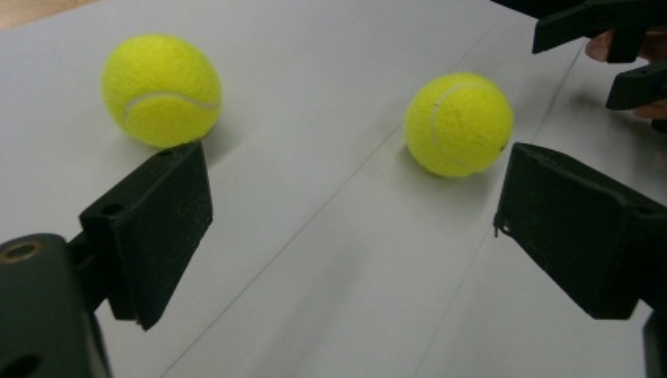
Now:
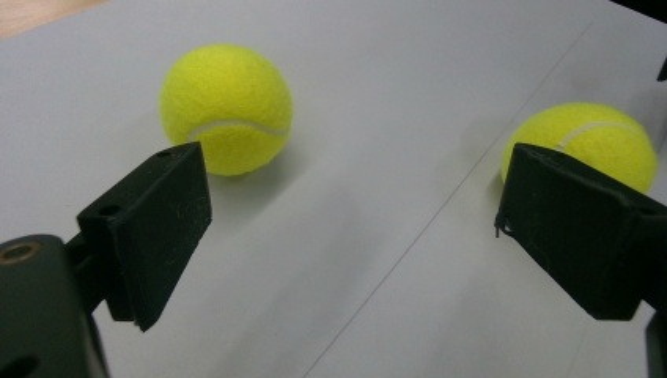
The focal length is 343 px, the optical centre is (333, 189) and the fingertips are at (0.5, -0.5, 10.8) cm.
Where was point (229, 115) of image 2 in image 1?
[159, 87]
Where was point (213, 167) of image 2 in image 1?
[150, 137]
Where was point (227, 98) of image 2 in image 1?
[157, 73]
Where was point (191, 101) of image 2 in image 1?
[126, 77]
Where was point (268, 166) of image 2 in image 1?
[203, 138]
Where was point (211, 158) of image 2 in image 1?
[147, 126]
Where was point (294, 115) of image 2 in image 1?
[223, 95]
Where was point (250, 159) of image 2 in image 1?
[183, 129]
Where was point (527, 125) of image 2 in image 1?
[419, 94]
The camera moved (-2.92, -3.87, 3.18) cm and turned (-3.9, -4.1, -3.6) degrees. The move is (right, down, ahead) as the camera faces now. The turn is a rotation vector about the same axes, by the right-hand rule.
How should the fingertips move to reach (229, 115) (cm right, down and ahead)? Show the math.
Same point in image 1: (159, 87)
Lens distortion: small
Without the rotation = (159, 87) rotated by (3.9, 4.1, 3.6) degrees = (192, 55)
Disparity in y = 55 - 115 = -60 px
Pixels from centre = 55 - 189 = -134 px
Depth = (focal length * move down - pixels from centre * move ahead) / disparity = (343 * (-3.87) - (-134) * 3.18) / (-60) = (-1327.41 - (-426.12)) / (-60) = -901.29 / (-60) = 15.0 cm
Right of the camera = (x - centre x) * depth / focal length = (229 - 333) * 15.0 / 343 = -4.5 cm
Down from the camera = (y - centre y) * depth / focal length = (115 - 189) * 15.0 / 343 = -3.2 cm
Offset = (right, down, depth) - fingertips = (-4.5, -3.2, 15.0) - (0.5, -0.5, 10.8) = (-5.0, -2.7, 4.2) cm
Is that point where the fingertips would close? no
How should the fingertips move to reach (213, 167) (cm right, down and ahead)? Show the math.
Same point in image 1: (150, 137)
Lens distortion: small
Without the rotation = (150, 137) rotated by (3.9, 4.1, 3.6) degrees = (182, 105)
Disparity in y = 105 - 167 = -62 px
Pixels from centre = 105 - 189 = -84 px
Depth = (focal length * move down - pixels from centre * move ahead) / disparity = (343 * (-3.87) - (-84) * 3.18) / (-62) = (-1327.41 - (-267.12)) / (-62) = -1060.29 / (-62) = 17.1 cm
Right of the camera = (x - centre x) * depth / focal length = (213 - 333) * 17.1 / 343 = -6.0 cm
Down from the camera = (y - centre y) * depth / focal length = (167 - 189) * 17.1 / 343 = -1.1 cm
Offset = (right, down, depth) - fingertips = (-6.0, -1.1, 17.1) - (0.5, -0.5, 10.8) = (-6.5, -0.6, 6.3) cm
Is that point where the fingertips would close? no
